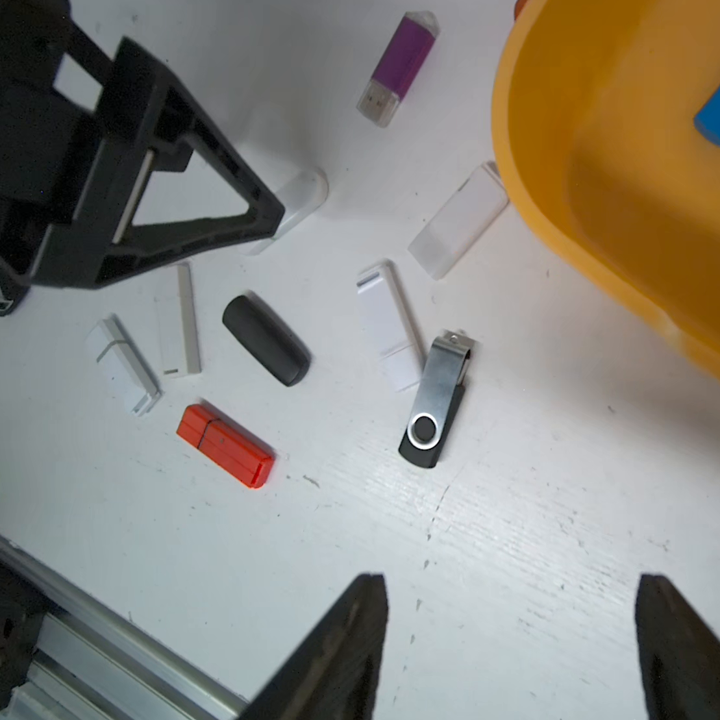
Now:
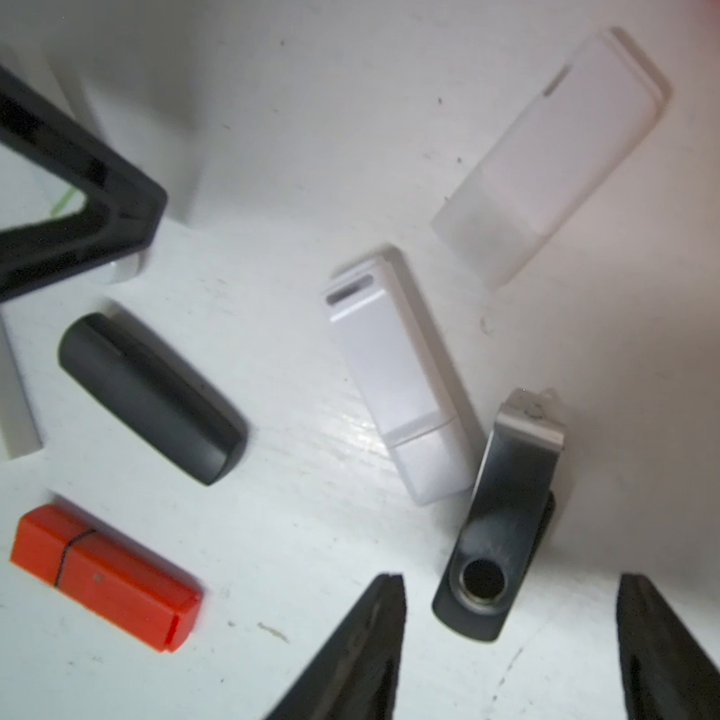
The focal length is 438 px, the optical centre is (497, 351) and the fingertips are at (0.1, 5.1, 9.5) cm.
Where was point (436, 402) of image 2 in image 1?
[406, 335]
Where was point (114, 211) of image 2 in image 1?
[260, 214]
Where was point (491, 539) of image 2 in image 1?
[428, 404]
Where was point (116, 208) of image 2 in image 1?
[261, 212]
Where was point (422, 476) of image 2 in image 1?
[395, 375]
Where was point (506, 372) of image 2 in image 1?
[441, 323]
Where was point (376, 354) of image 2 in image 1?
[378, 310]
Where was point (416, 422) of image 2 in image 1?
[395, 345]
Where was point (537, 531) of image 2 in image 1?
[452, 399]
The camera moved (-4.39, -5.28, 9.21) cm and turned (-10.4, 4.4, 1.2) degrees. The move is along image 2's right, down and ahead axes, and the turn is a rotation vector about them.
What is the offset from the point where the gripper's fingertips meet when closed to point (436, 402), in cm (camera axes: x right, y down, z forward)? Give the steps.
Match in image 1: (406, 335)
Lens distortion: small
Corrected for the turn = (406, 335) rotated by (10.4, -4.4, -1.2) degrees = (366, 255)
Disparity in y = 255 - 402 = -147 px
Pixels from centre = 255 - 351 = -96 px
Depth = (focal length · move down - pixels from centre · move ahead) / disparity = (438 · (-5.28) - (-96) · 9.21) / (-147) = (-2312.64 - (-884.16)) / (-147) = -1428.48 / (-147) = 9.7 cm
Right of the camera = (x - centre x) · depth / focal length = (436 - 497) · 9.7 / 438 = -1.4 cm
Down from the camera = (y - centre y) · depth / focal length = (402 - 351) · 9.7 / 438 = 1.1 cm
From the fingertips = (right, down, depth) - fingertips = (-1.4, 1.1, 9.7) - (0.1, 5.1, 9.5) = (-1.5, -4.0, 0.2) cm
Between the fingers? no
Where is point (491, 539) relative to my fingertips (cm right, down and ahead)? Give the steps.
Match in image 1: (428, 404)
Lens distortion: small
Corrected for the turn = (428, 404) rotated by (10.4, -4.4, -1.2) degrees = (394, 326)
Disparity in y = 326 - 539 = -213 px
Pixels from centre = 326 - 351 = -25 px
Depth = (focal length · move down - pixels from centre · move ahead) / disparity = (438 · (-5.28) - (-25) · 9.21) / (-213) = (-2312.64 - (-230.25)) / (-213) = -2082.39 / (-213) = 9.8 cm
Right of the camera ≈ -0.1 cm
Down from the camera ≈ 3.9 cm
From the fingertips = (right, down, depth) - fingertips = (-0.1, 3.9, 9.8) - (0.1, 5.1, 9.5) = (-0.2, -1.2, 0.3) cm
Between the fingers? maybe
